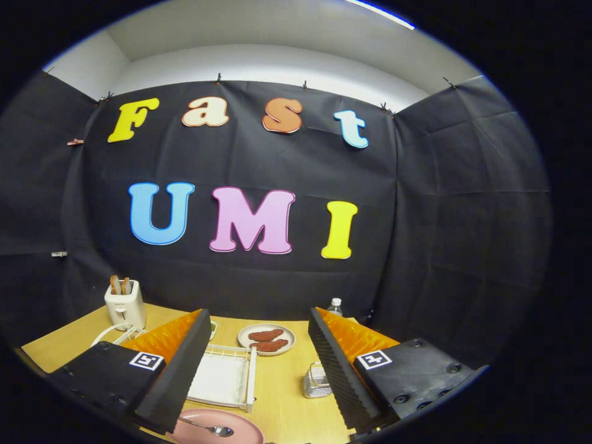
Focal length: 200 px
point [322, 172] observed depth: 93.3cm
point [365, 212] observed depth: 99.5cm
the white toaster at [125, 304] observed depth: 40.7cm
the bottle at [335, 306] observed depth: 59.0cm
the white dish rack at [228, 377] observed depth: 34.7cm
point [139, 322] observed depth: 44.4cm
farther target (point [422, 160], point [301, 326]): point [422, 160]
